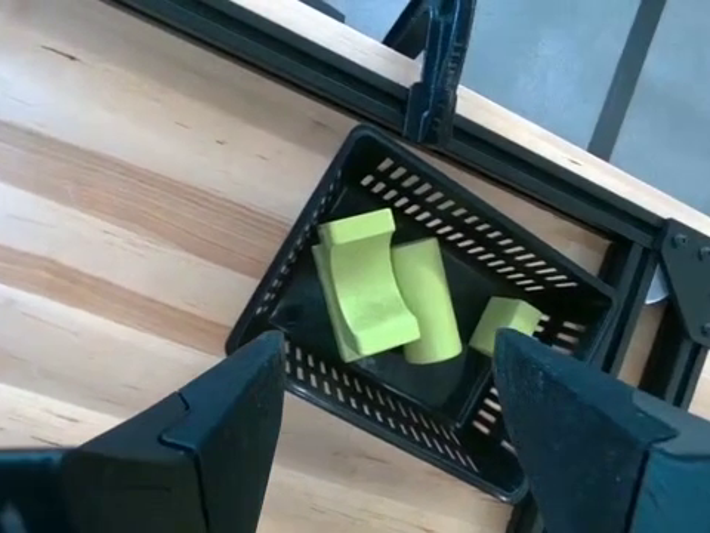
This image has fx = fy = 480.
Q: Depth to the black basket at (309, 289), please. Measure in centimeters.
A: 25.1cm
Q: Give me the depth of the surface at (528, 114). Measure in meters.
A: 1.184m
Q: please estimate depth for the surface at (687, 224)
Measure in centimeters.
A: 27.9cm
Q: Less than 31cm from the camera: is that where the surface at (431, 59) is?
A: Yes
